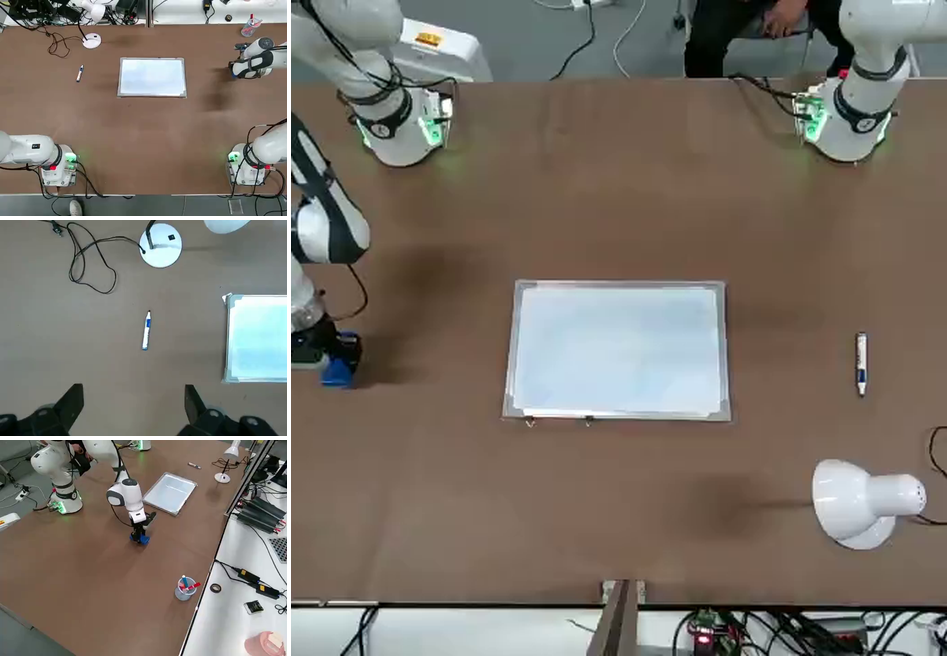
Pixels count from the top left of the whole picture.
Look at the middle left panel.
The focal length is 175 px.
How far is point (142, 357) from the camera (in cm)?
61.1
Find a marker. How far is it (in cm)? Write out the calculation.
Pixel: (145, 331)
Endpoints: (144, 350), (149, 310)
Size in pixels = sqrt((149 - 144)^2 + (350 - 310)^2) = 40 px
True size ≈ 13.8 cm
Depth = focal length * true size / size in pixels = 175 * 13.8 / 40 = 60.4 cm
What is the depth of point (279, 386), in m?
0.60
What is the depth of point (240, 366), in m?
0.59
